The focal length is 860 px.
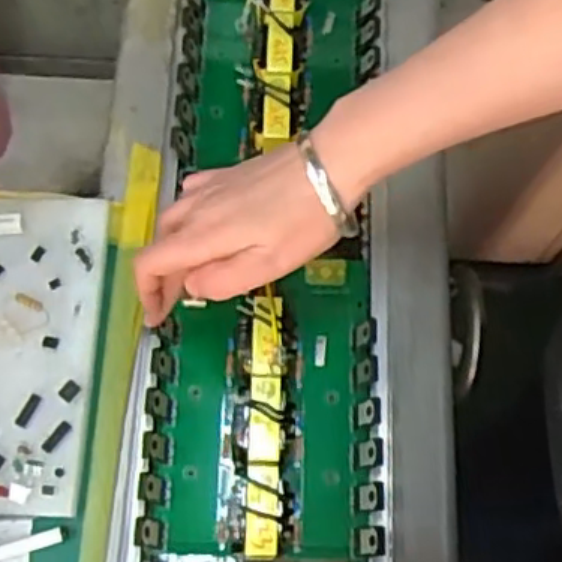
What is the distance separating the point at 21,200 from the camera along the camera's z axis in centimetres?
52.3

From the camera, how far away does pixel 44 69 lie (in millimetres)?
845

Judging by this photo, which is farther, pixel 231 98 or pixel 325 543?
pixel 231 98

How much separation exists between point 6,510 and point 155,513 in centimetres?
7.9

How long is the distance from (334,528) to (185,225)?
188mm

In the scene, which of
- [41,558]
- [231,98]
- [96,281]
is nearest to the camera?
[41,558]

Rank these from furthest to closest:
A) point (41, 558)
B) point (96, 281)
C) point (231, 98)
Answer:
point (231, 98) → point (96, 281) → point (41, 558)

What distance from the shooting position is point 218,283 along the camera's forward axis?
42.6cm

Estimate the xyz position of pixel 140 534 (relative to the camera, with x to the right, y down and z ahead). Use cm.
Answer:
(-7.4, 13.3, 45.4)

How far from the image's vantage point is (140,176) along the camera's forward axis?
54.7 centimetres

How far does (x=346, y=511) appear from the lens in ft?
1.591

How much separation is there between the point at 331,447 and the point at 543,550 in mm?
203

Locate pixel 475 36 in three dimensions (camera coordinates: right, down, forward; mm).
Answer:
(87, -110, 388)

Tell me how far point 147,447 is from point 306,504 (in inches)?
3.71

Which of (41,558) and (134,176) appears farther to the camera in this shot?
(134,176)

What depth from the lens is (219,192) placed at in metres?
0.435

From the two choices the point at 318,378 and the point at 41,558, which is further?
the point at 318,378

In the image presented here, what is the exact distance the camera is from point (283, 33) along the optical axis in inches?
21.02

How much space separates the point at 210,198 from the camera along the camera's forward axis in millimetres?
435

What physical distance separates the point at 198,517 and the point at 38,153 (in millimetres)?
327

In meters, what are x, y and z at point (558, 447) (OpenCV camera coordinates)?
(0.151, 0.091, 0.476)

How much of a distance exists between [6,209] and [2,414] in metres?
0.126

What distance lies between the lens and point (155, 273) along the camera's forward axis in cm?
44.2
